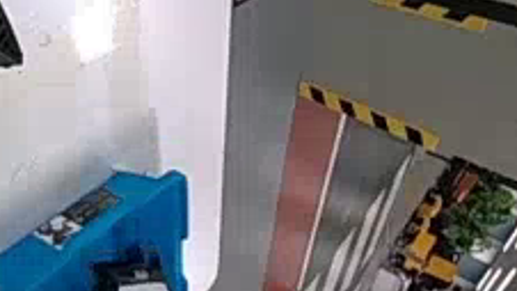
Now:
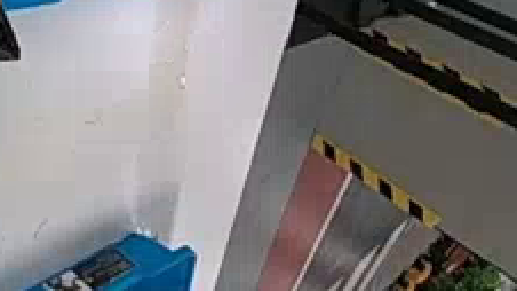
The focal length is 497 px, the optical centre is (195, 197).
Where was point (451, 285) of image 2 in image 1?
[465, 213]
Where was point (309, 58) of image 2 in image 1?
[278, 1]
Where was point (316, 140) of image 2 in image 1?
[303, 88]
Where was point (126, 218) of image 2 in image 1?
[108, 157]
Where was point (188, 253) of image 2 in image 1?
[176, 177]
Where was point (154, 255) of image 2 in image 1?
[141, 186]
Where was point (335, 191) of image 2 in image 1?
[331, 140]
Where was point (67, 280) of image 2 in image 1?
[57, 224]
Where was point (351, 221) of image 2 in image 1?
[352, 166]
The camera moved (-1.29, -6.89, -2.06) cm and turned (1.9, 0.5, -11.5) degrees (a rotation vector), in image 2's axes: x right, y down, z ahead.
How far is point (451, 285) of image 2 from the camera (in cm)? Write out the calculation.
Same point in image 1: (465, 213)
Lens distortion: small
Corrected for the turn = (465, 213) rotated by (-1.9, -0.5, 11.5) degrees = (450, 282)
Disparity in y = 282 − 285 = -3 px, too small to triangulate
Depth ≈ 983.3 cm
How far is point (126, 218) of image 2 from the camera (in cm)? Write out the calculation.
Same point in image 1: (108, 157)
Lens distortion: small
Corrected for the turn = (108, 157) rotated by (-1.9, -0.5, 11.5) degrees = (112, 156)
Disparity in y = 156 − 218 = -62 px
Pixels from centre = 156 − 197 = -41 px
Depth = (focal length × move down − pixels from centre × move ahead) / disparity = (497 × (-6.89) − (-41) × (-2.06)) / (-62) = (-3424.33 − 84.46) / (-62) = -3508.79 / (-62) = 56.6 cm
